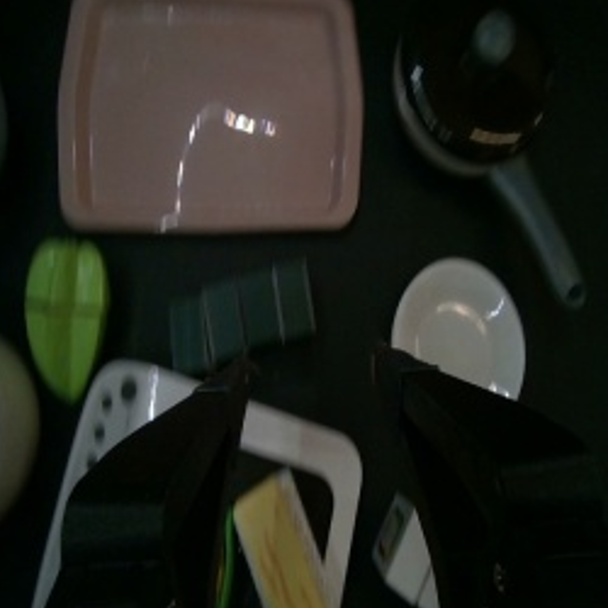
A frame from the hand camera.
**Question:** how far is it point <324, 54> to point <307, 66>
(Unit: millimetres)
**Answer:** 16 millimetres

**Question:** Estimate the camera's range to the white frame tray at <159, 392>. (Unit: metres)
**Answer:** 0.238 metres

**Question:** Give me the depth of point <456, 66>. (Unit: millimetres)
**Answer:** 265 millimetres

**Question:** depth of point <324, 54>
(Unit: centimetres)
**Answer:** 31.2 centimetres

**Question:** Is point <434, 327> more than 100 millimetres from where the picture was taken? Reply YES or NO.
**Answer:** YES

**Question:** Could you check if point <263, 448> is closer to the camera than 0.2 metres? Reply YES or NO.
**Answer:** NO

